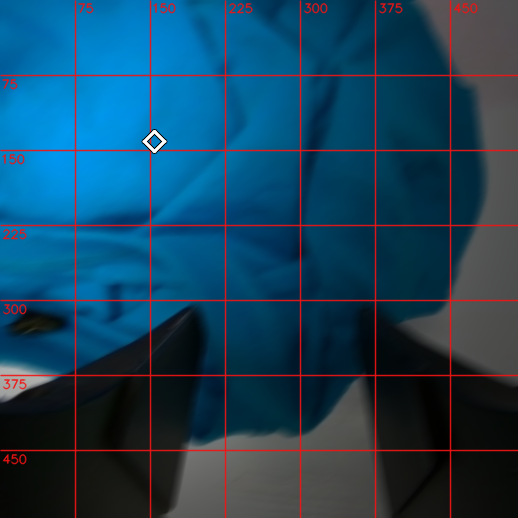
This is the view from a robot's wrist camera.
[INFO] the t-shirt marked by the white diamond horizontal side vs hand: Left.
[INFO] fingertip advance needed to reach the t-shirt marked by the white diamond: 51 mm.
